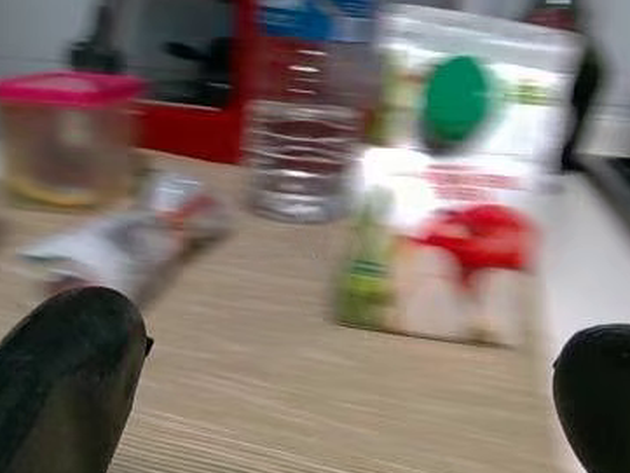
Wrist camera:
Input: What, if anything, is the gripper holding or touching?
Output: The gripper doesn't appear to be holding or touching anything.
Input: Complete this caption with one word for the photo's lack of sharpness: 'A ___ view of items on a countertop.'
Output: Blurry
Input: Would you say the juice carton @ x=451, y=173 or the spot at x=569, y=2 is farther from the camera? Reply in plain English.
Output: Looks like the spot at x=569, y=2.
Input: Taking depth into account, what's the distance between the juice carton @ x=451, y=173 and the spot at x=283, y=337? Answer in millimeters. Reply in plain English.
Output: Looks like 83 mm.
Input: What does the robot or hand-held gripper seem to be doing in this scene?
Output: It seems to be moving over a surface with several items on it, perhaps to pick one up.
